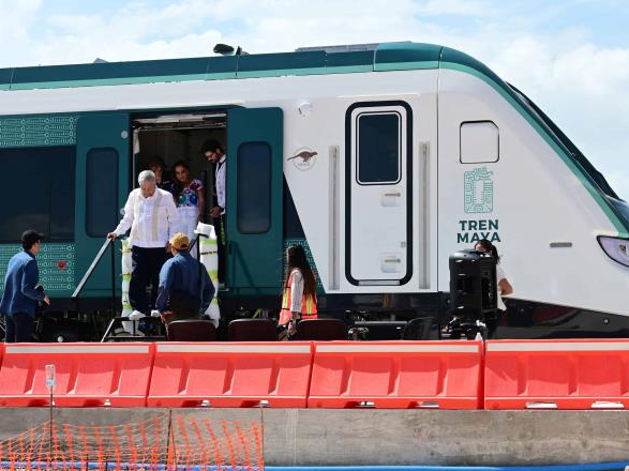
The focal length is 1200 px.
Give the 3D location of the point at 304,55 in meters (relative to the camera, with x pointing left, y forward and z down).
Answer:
(0.10, 12.70, -1.91)

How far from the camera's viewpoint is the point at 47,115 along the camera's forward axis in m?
13.3

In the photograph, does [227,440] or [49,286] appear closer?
[227,440]

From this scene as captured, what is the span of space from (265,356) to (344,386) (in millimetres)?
725

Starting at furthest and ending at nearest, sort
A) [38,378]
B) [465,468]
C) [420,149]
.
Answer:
[420,149] → [38,378] → [465,468]

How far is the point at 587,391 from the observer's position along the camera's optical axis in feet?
28.7

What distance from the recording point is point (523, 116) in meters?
12.0

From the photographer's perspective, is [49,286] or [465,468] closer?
[465,468]

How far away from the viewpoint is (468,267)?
10.7m

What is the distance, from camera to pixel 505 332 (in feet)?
39.5

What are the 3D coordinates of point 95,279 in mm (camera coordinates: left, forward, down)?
(2379, 13020, 484)

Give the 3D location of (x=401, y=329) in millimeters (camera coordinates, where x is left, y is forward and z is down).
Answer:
(-868, 12043, 938)

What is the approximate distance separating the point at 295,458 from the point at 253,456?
315 millimetres

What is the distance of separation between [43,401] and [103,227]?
3.39 meters

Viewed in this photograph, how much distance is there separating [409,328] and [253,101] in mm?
2918

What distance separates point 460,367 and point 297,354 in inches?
51.3

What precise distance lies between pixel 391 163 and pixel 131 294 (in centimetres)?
309

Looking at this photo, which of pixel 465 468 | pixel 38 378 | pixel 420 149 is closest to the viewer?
pixel 465 468

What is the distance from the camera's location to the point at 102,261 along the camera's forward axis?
13.0m

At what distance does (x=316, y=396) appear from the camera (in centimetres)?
925

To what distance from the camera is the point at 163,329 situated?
12876 mm

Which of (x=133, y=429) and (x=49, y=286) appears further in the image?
(x=49, y=286)

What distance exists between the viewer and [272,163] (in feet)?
41.1
